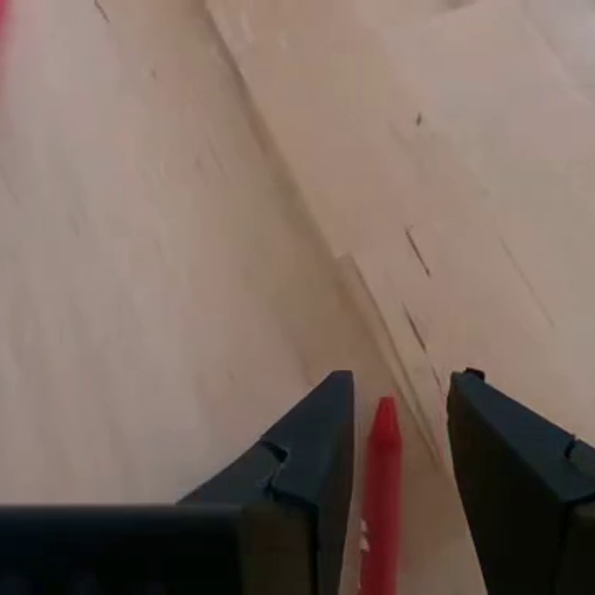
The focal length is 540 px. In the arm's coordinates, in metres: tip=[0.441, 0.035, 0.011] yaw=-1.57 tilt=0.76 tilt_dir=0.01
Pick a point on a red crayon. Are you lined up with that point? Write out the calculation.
Red crayon: pixel (377, 480)
Where the gripper would land, going straight down: (401, 411)
Gap right in the picture ≈ -0.006 m
Gap up in the picture ≈ -0.016 m
Picture right, in the arm's axes = (cos(yaw), sin(yaw)) = (cos(-1.57), sin(-1.57)) = (0.001, -1.000)
Picture up, in the arm's axes = (-sin(yaw), cos(yaw)) = (1.000, 0.001)
Move = gap right · picture right + gap up · picture up = -0.006 · (0.001, -1.000) + (-0.016) · (1.000, 0.001) = (-0.016, 0.006) m
Target = tip + move = (0.441, 0.035) + (-0.016, 0.006) = (0.425, 0.041) m
Distance to move = √((-0.016)² + 0.006²) = 0.017 m
Lined up (within 0.02 m)? 0.017 < 0.02, so yes
